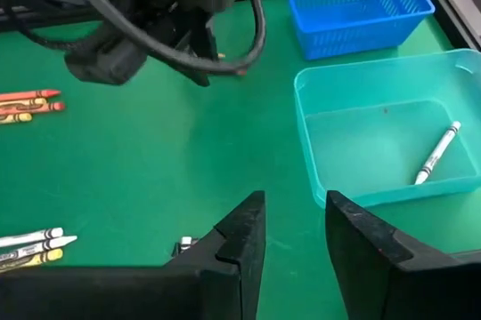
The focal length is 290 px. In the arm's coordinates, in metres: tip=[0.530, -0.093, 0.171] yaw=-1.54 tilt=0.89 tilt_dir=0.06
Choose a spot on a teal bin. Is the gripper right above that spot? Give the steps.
Teal bin: pixel (418, 133)
Going straight down, the gripper lands at: (291, 273)
Error right in the picture ≈ 0.138 m
Error up in the picture ≈ 0.140 m
Picture right, in the arm's axes = (cos(yaw), sin(yaw)) = (cos(-1.54), sin(-1.54)) = (0.031, -1.000)
Picture up, in the arm's axes = (-sin(yaw), cos(yaw)) = (1.000, 0.031)
Move = error right * picture right + error up * picture up = 0.138 * (0.031, -1.000) + 0.140 * (1.000, 0.031) = (0.144, -0.134) m
Goal = tip + move = (0.530, -0.093) + (0.144, -0.134) = (0.674, -0.227) m
Length of the move = sqrt(0.144^2 + (-0.134)^2) = 0.197 m
Lined up (within 0.02 m)? 0.197 >= 0.02, so no
